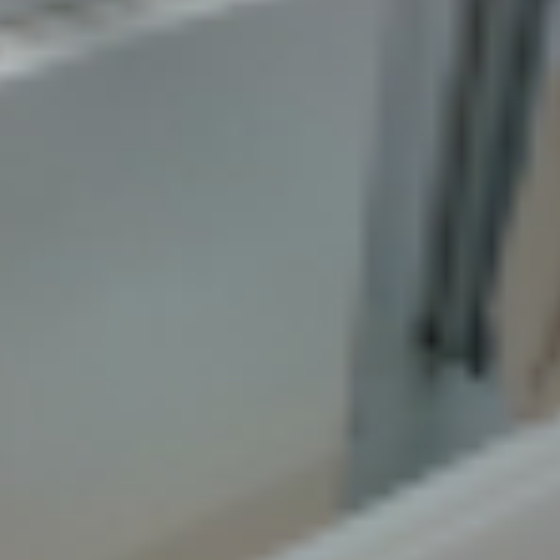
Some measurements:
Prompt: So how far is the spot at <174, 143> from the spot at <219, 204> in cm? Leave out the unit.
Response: 2.8

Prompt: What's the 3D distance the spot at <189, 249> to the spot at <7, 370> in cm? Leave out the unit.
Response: 6.1

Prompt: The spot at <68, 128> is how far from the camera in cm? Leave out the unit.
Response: 38.4

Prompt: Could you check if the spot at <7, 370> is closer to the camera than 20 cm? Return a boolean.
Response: false

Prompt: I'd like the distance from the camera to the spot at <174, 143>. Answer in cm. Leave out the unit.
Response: 40.9

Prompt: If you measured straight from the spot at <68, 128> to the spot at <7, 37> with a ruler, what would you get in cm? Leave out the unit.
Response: 2.6

